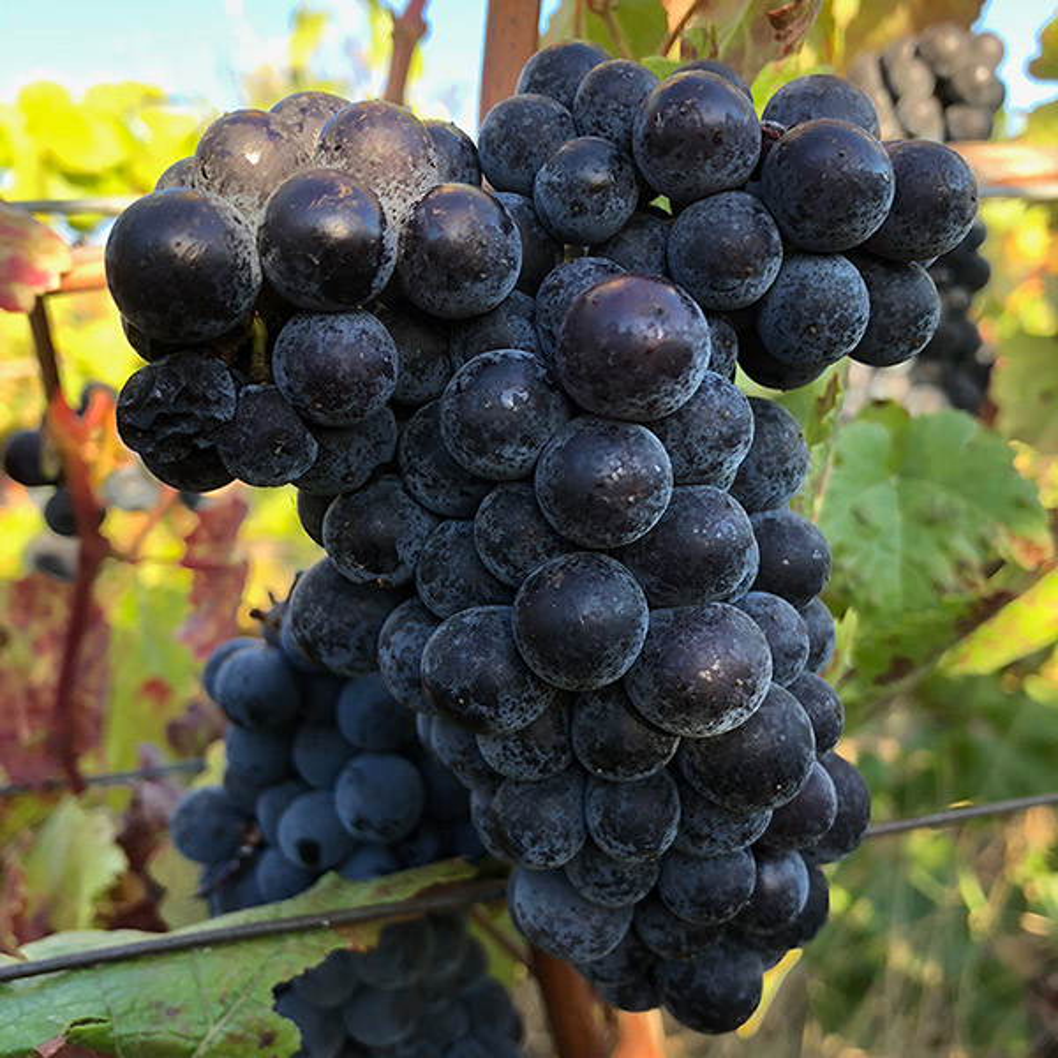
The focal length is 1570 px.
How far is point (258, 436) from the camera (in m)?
0.172
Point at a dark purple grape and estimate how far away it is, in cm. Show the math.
Pixel: (633, 348)
Edges: (558, 367), (707, 328)
Apparent size = sqrt((707 - 558)**2 + (367 - 328)**2) = 154 px
Physical size ~ 1.7 cm
Distance = focal length * physical size / apparent size = 1570 * 1.7 / 154 = 17.3 cm
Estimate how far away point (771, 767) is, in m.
0.181
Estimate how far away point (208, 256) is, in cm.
16.3
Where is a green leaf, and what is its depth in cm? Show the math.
Pixel: (921, 508)
Edges: (833, 586), (1005, 443)
Apparent size = sqrt((1005 - 833)**2 + (586 - 443)**2) = 224 px
Physical size ~ 4.1 cm
Distance = focal length * physical size / apparent size = 1570 * 4.1 / 224 = 28.7 cm
